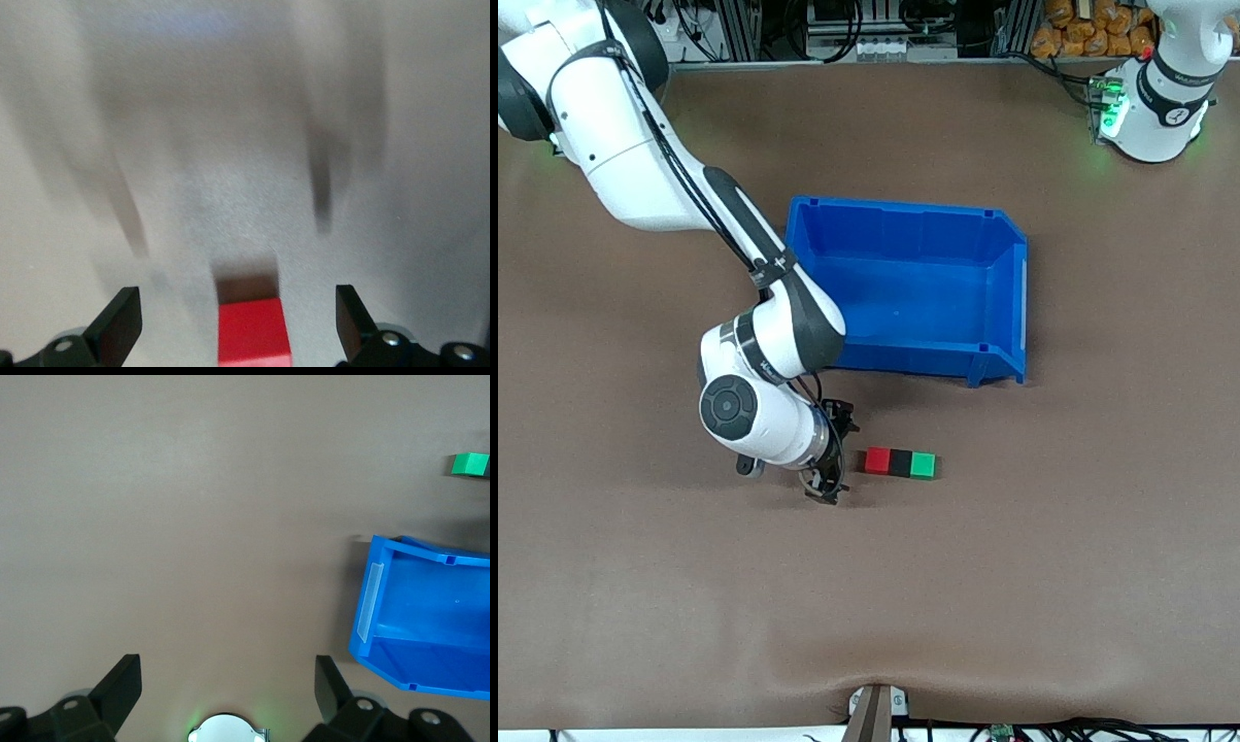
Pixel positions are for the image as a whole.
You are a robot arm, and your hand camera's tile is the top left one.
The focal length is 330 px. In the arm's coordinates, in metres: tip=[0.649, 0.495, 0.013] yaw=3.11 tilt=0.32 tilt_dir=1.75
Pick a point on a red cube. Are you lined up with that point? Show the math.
Red cube: pixel (253, 331)
Spot straight below the gripper: (237, 271)
Error right in the picture ~ 0.007 m
Error up in the picture ~ -0.018 m
Picture right, in the arm's axes = (cos(yaw), sin(yaw)) = (cos(3.11), sin(3.11)) = (-1.000, 0.032)
Picture up, in the arm's axes = (-sin(yaw), cos(yaw)) = (-0.032, -1.000)
Move = error right * picture right + error up * picture up = 0.007 * (-1.000, 0.032) + (-0.018) * (-0.032, -1.000) = (-0.006, 0.018) m
New position = tip + move = (0.649, 0.495) + (-0.006, 0.018) = (0.643, 0.513) m
Length of the move = sqrt((-0.006)**2 + 0.018**2) = 0.019 m
Lined up (within 0.02 m)? 0.019 < 0.02, so yes
